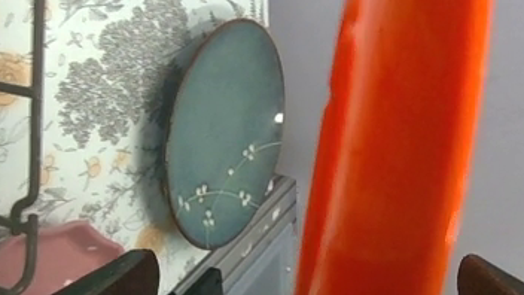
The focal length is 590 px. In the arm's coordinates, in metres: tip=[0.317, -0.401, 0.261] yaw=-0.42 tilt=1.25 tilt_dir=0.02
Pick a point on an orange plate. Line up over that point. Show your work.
Orange plate: at (395, 149)
Spot straight below the gripper: left of the image
Error right in the image ≈ -0.025 m, after correcting for the viewing angle (in raw pixels, the point is right of the landing spot)
Error up in the image ≈ 0.046 m
Image right, in the arm's axes = (cos(yaw), sin(yaw)) = (cos(-0.42), sin(-0.42)) = (0.913, -0.408)
Image up, in the arm's axes = (-sin(yaw), cos(yaw)) = (0.408, 0.913)
Move = error right × image right + error up × image up = -0.025 × (0.913, -0.408) + 0.046 × (0.408, 0.913) = (-0.004, 0.052) m
Target = tip + move = (0.317, -0.401) + (-0.004, 0.052) = (0.313, -0.349) m
Distance to move = √((-0.004)² + 0.052²) = 0.052 m
Lined up before moving (within 0.02 m)? 0.052 ≥ 0.02, so no
